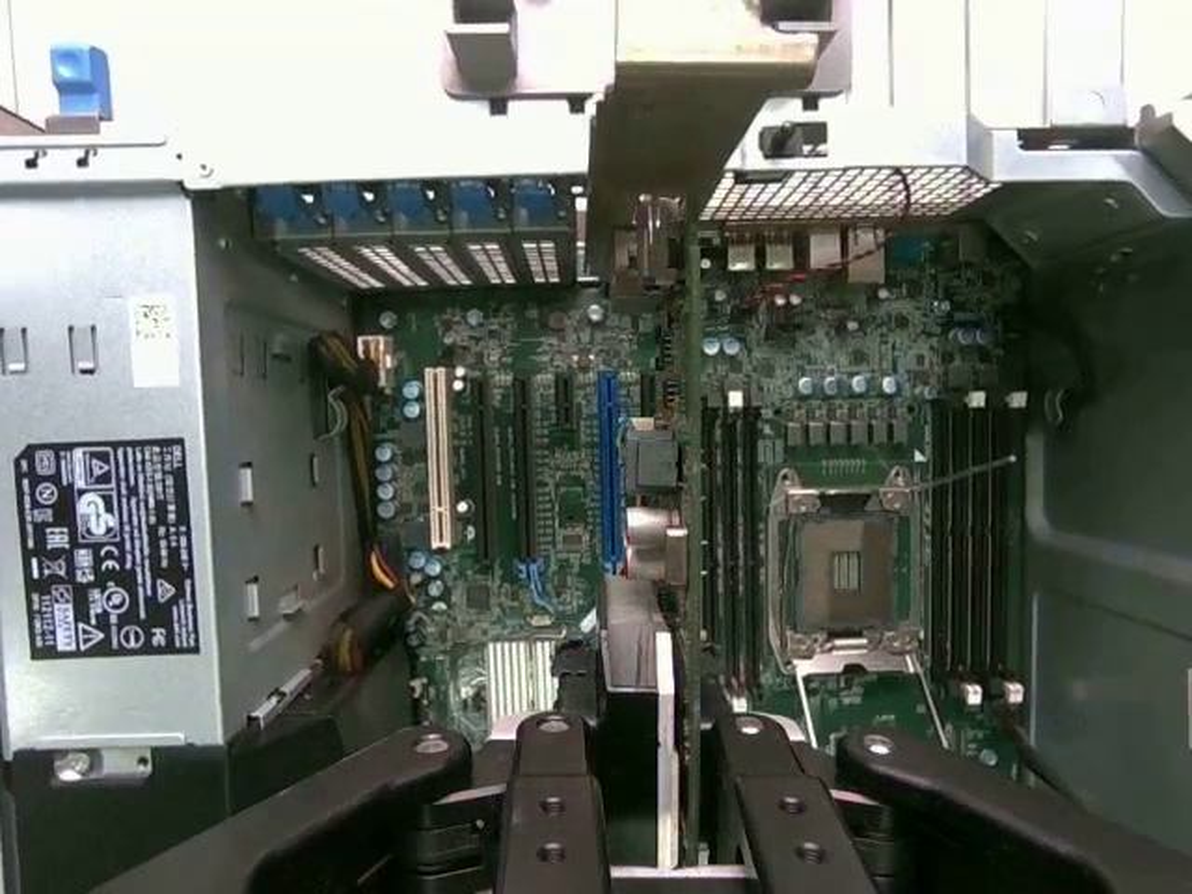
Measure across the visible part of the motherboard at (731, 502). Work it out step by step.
Real size ≈ 31.9 cm
Endpoints: (375, 502), (1021, 502)
Size in the image = 1021 - 375 = 646 px
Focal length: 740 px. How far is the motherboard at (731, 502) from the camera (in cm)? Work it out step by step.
Distance = focal length · real size / size in the image = 740 · 31.9 / 646 = 36.5 cm
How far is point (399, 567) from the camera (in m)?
0.35
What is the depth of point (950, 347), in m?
0.36
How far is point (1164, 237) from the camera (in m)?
0.25
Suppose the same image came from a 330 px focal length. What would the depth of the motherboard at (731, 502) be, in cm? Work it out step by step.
Distance = focal length · real size / size in the image = 330 · 31.9 / 646 = 16.3 cm
